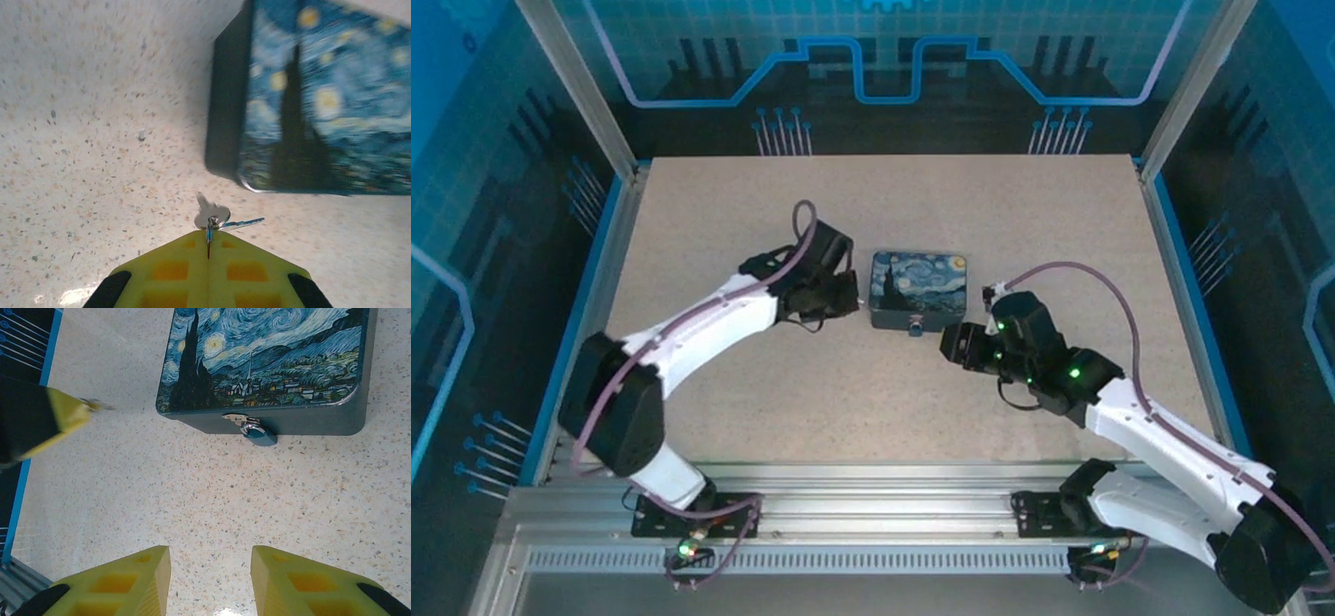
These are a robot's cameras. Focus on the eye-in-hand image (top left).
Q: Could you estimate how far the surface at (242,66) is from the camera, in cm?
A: 15.0 cm
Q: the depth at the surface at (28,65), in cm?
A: 17.4 cm
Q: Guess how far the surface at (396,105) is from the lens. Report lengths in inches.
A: 7.2 in
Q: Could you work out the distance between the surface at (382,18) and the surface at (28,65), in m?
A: 0.254 m
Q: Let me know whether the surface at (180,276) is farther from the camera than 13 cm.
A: no
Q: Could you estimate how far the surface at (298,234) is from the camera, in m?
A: 0.250 m
